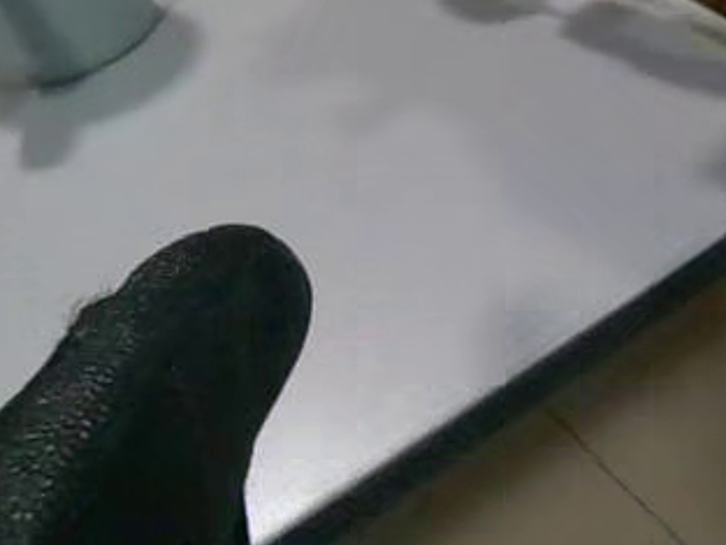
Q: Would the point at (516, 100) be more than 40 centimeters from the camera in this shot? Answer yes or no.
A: No
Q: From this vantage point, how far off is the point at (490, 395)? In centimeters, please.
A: 23.6 centimeters
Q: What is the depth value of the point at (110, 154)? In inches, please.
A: 13.2 inches
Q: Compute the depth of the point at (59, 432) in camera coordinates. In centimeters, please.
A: 6.7 centimeters
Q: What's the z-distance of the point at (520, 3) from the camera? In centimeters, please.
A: 34.9 centimeters
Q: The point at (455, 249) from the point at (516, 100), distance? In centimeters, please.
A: 6.9 centimeters
